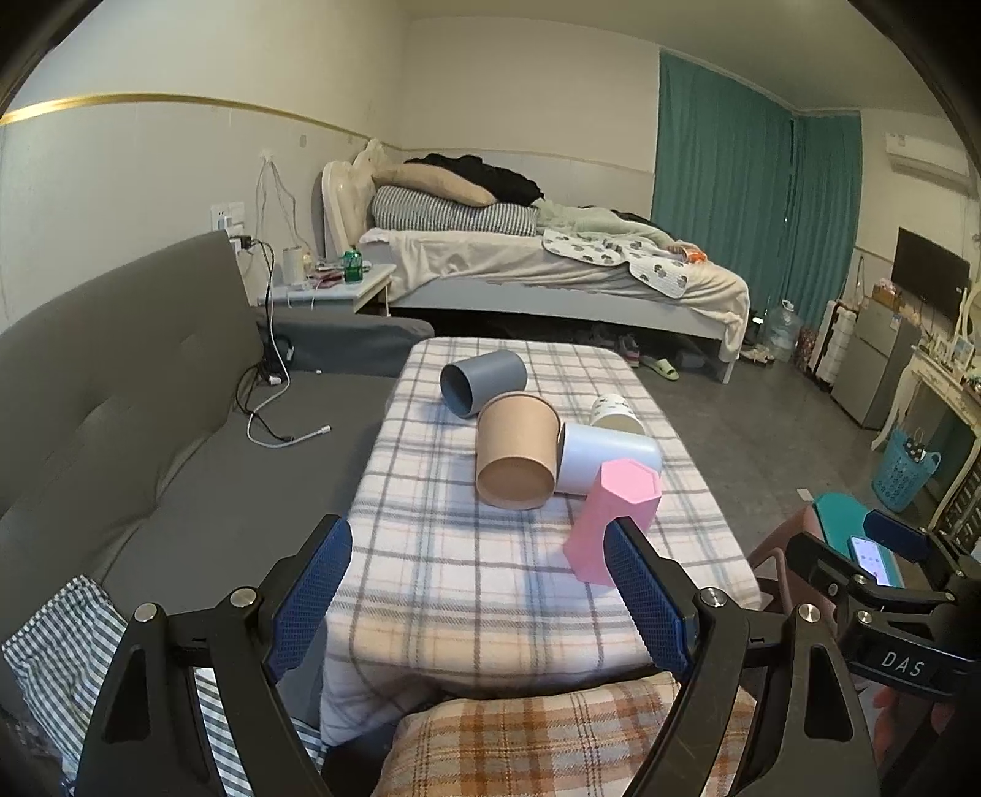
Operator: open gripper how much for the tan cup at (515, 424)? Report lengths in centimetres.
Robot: 7.4
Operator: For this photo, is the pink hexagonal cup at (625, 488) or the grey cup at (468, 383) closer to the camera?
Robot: pink hexagonal cup
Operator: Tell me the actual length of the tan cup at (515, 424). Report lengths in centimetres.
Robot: 11.6
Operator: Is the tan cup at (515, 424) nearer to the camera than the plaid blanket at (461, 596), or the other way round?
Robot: plaid blanket
